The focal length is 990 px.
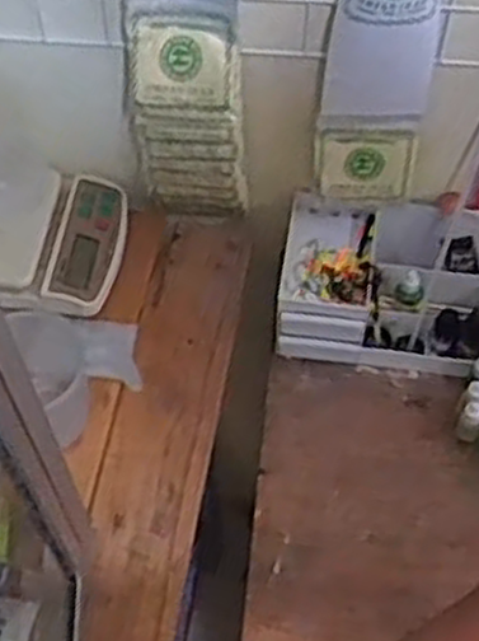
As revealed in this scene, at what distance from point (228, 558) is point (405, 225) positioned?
583 mm

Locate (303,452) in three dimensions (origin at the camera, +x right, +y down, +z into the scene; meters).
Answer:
(0.062, 0.130, 0.973)

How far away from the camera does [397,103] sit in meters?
0.891

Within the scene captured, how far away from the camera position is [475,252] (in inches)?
40.28

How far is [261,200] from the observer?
3.440ft

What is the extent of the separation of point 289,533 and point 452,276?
1.017ft

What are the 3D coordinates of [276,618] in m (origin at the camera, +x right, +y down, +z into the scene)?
(0.033, 0.270, 0.886)

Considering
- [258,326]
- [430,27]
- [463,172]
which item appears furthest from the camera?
[258,326]

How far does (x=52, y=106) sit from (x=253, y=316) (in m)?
0.353

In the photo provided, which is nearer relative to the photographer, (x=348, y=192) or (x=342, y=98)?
(x=342, y=98)

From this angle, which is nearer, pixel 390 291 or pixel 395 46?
pixel 395 46

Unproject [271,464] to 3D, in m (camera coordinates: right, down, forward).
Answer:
(0.031, 0.142, 0.967)

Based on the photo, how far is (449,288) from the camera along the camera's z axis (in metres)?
1.022

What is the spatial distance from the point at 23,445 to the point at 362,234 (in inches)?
20.03

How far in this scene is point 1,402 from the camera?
56.7 cm

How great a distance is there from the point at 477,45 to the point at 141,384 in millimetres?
405

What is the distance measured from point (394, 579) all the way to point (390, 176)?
37.6 cm

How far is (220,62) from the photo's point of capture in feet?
2.832

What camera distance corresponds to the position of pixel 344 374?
3.356 feet

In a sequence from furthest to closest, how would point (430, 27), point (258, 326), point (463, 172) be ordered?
1. point (258, 326)
2. point (463, 172)
3. point (430, 27)

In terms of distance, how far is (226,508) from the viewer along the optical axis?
1.430 metres

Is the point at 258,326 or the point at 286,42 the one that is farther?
the point at 258,326

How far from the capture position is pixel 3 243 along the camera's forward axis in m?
0.964
